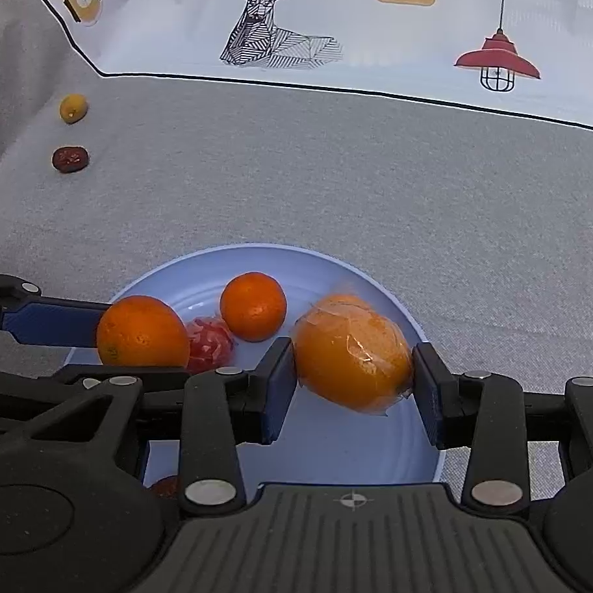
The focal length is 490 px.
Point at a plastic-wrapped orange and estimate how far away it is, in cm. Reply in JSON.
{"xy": [353, 352], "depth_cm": 13.1}
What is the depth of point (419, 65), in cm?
44.0
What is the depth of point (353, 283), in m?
0.265
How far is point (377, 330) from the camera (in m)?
0.136
